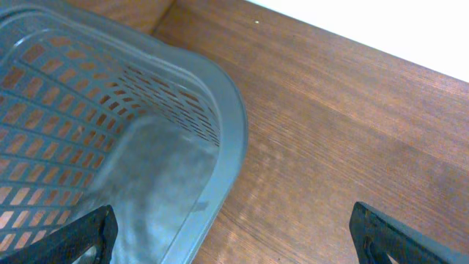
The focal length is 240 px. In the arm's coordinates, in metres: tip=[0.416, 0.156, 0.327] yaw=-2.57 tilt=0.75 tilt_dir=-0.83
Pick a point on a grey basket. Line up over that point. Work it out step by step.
Grey basket: pixel (93, 78)
Spot straight below the gripper: (264, 206)
Gap right in the picture ≈ -0.241 m
Gap up in the picture ≈ 0.178 m
Picture right, in the arm's axes = (cos(yaw), sin(yaw)) = (cos(-2.57), sin(-2.57)) = (-0.841, -0.541)
Picture up, in the arm's axes = (-sin(yaw), cos(yaw)) = (0.541, -0.841)
Move = gap right * picture right + gap up * picture up = -0.241 * (-0.841, -0.541) + 0.178 * (0.541, -0.841) = (0.299, -0.019) m
Target = tip + move = (0.416, 0.156) + (0.299, -0.019) = (0.715, 0.137) m
Length of the move = sqrt(0.299^2 + (-0.019)^2) = 0.300 m
Lined up before moving (within 0.02 m)? 0.300 >= 0.02, so no
